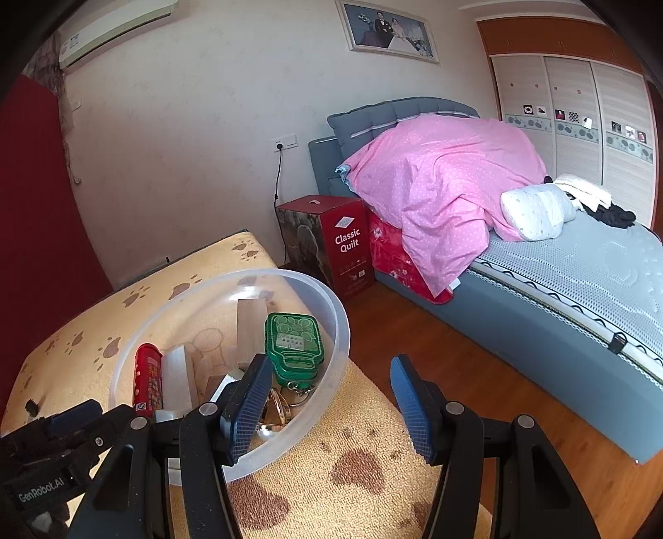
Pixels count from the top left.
the spot at pixel (340, 220) z distance from camera ... 124.1 cm
lens-to-spot at pixel (377, 499) distance ... 10.6 cm
nearer to lens (the spot at pixel (338, 382) / the spot at pixel (210, 88)) ... the spot at pixel (338, 382)
camera-to-spot at pixel (293, 157) distance ... 150.3 cm
range to the spot at pixel (305, 246) ... 139.6 cm
the spot at pixel (481, 305) depth estimate ... 89.2 cm
